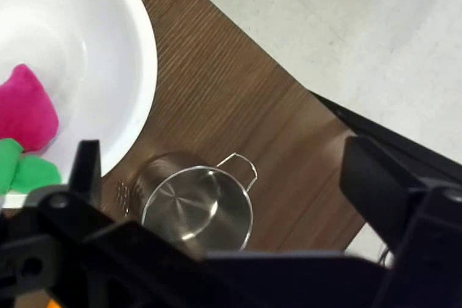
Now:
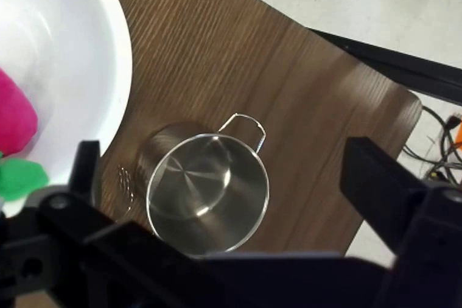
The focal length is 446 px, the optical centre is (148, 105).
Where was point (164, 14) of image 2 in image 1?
[186, 53]
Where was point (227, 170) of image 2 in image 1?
[214, 202]
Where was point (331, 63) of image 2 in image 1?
[323, 125]
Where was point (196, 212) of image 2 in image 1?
[182, 237]
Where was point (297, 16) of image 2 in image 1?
[296, 74]
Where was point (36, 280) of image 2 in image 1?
on the gripper
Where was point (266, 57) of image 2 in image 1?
[268, 108]
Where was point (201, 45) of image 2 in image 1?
[213, 87]
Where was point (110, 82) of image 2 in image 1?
[132, 104]
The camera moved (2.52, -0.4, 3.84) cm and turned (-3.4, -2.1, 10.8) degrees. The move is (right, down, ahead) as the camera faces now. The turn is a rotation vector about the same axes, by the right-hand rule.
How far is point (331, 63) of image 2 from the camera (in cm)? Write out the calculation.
In image 1: (323, 125)
Lens distortion: small
Without the rotation = (323, 125) rotated by (3.4, 2.1, -10.8) degrees = (340, 64)
Disparity in x = 340 - 331 = 9 px, too small to triangulate
Depth by eye ≈ 41.3 cm
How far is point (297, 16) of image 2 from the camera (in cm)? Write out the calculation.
In image 1: (296, 74)
Lens distortion: small
Without the rotation = (296, 74) rotated by (3.4, 2.1, -10.8) degrees = (304, 17)
Disparity in x = 304 - 297 = 7 px, too small to triangulate
Depth by eye ≈ 109.4 cm
